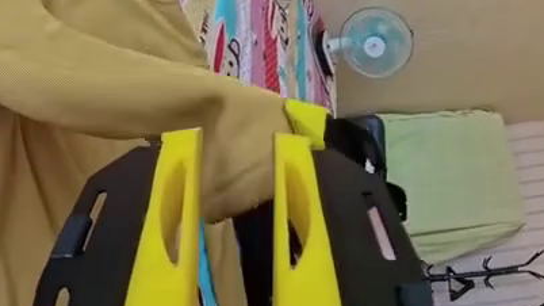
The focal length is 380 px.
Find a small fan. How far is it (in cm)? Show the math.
Location: (374, 42)
Edge pixels: (347, 19), (396, 71)
Apparent size = sqrt((396 - 347)**2 + (71 - 19)**2) = 71 px
Actual size ~ 32.2 cm
Distance from the camera = focal length * actual size / apparent size = 380 * 32.2 / 71 = 172.3 cm
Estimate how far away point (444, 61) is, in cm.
198.7
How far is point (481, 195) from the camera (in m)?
2.066
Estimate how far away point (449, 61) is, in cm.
198.3
